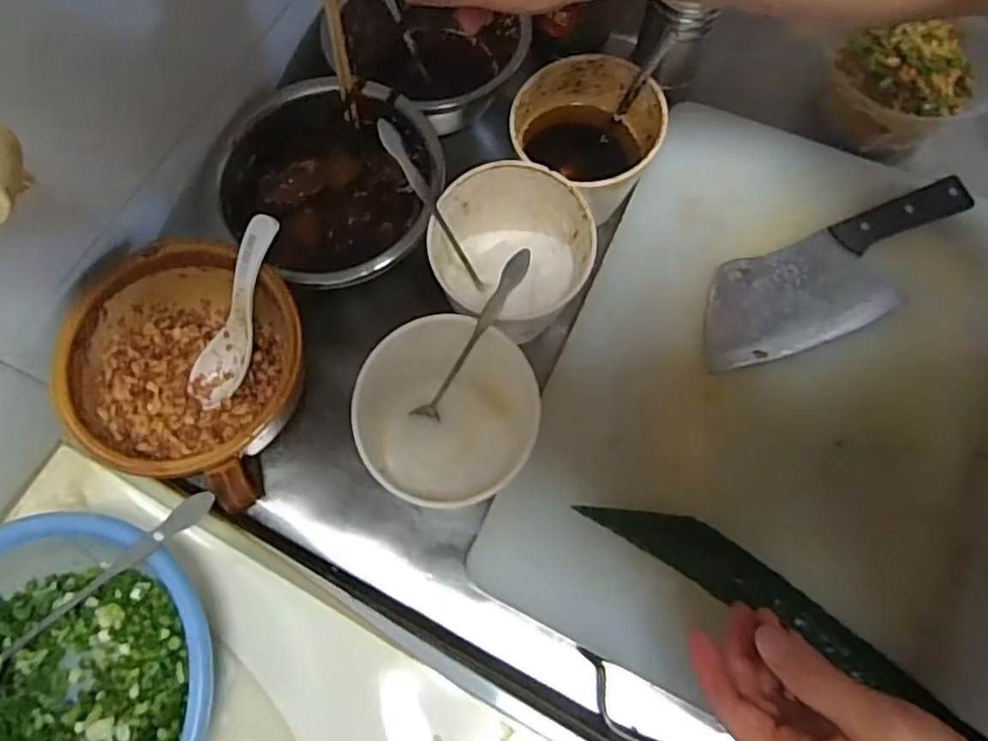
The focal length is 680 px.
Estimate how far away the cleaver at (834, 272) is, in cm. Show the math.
Edge pixels: (705, 309), (973, 205)
Actual size across the line of sight ≈ 21.9 cm
Size in the image = √((973 − 705)² + (309 − 205)²) = 287 px
Distance = focal length × actual size ÷ size in the image = 680 × 21.9 ÷ 287 = 51.9 cm
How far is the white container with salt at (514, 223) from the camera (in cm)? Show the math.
Edge pixels: (515, 160), (516, 344)
Actual size across the line of sight ≈ 13.7 cm
Size in the image = √((516 − 515)² + (344 − 160)²) = 184 px
Distance = focal length × actual size ÷ size in the image = 680 × 13.7 ÷ 184 = 50.6 cm
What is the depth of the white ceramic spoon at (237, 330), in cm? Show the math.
Edge pixels: (276, 221), (204, 409)
Actual size across the line of sight ≈ 13.7 cm
Size in the image = √((276 − 204)² + (409 − 221)²) = 201 px
Distance = focal length × actual size ÷ size in the image = 680 × 13.7 ÷ 201 = 46.3 cm
